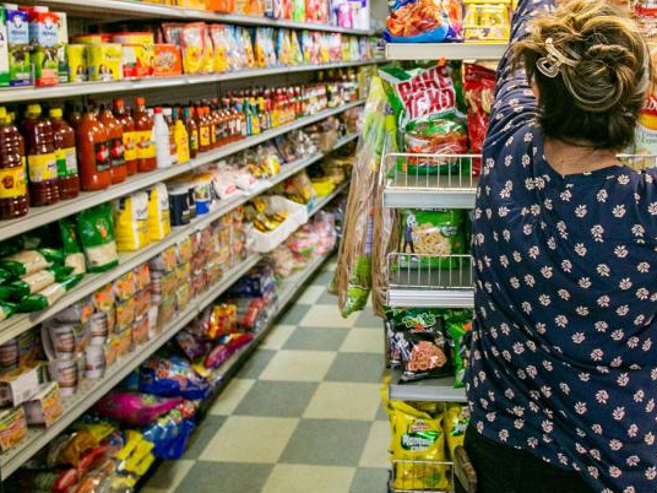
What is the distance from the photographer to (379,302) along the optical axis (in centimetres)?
242

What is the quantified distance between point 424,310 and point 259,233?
315 centimetres

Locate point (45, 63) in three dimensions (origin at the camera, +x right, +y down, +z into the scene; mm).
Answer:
(-981, -637, 2749)

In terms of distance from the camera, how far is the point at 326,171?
7.82 m

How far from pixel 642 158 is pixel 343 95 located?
640 centimetres

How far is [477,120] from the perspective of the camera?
2.24 m

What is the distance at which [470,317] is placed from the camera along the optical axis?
92.6 inches

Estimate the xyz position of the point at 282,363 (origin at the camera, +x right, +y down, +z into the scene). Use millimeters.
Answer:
(-292, 739, 5133)

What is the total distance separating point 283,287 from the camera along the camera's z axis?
614 centimetres

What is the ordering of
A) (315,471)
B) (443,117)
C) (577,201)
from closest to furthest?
1. (577,201)
2. (443,117)
3. (315,471)

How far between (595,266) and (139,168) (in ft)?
8.35

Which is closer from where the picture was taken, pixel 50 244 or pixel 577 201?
pixel 577 201

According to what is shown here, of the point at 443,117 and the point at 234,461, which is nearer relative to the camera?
the point at 443,117

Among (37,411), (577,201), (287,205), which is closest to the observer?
(577,201)

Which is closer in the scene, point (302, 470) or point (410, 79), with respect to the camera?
point (410, 79)

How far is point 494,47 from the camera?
212 centimetres

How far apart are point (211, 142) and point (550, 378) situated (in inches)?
127

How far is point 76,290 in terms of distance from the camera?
303 cm

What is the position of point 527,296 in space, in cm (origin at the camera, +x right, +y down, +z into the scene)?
(39, 10, 159)

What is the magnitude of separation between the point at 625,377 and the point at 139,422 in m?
2.68

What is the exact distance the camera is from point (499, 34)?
220 cm

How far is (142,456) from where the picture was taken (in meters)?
3.60

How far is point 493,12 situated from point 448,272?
0.75m
